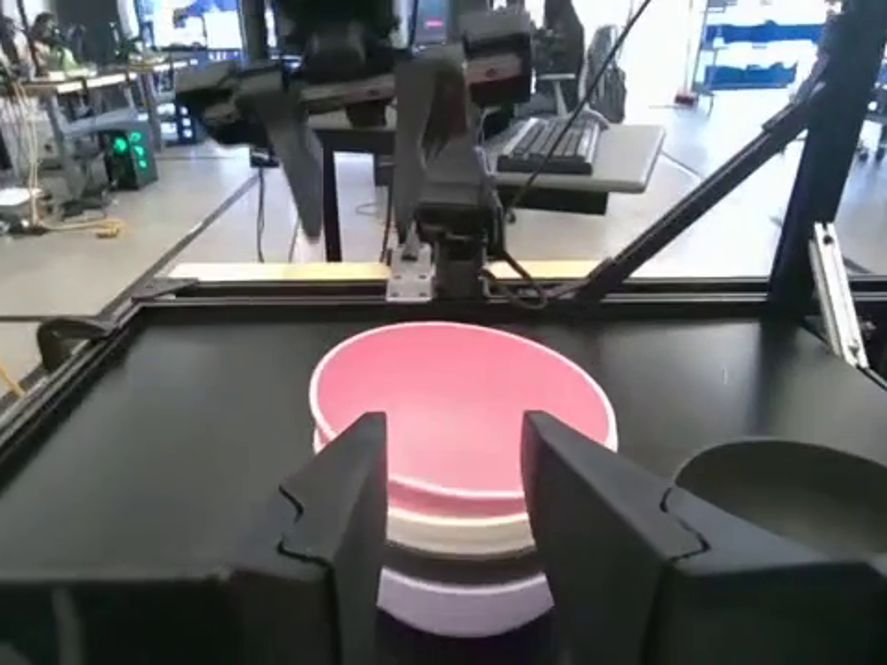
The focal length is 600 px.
Compute the depth of the white bowl at pixel (455, 531) in camera coordinates. Answer in a sentence.
From where the picture was taken, the white bowl at pixel (455, 531) is about 24.4cm away.
The distance from the gripper fingertips to the pink bowl at pixel (462, 412) is what? Answer in a sentence.
The distance from the fingertips to the pink bowl at pixel (462, 412) is 25.7cm.
Relative to the hand, does the lavender bowl at pixel (457, 595) fall on the left or right? Answer in a sentence.
Relative to the end effector, the lavender bowl at pixel (457, 595) falls on the right.
How far forward along the gripper's axis does the lavender bowl at pixel (457, 595) sit relative to the gripper's fingertips? Answer in a sentence.
Projected onto the approach axis, the distance from the fingertips to the lavender bowl at pixel (457, 595) comes to 10.8cm.
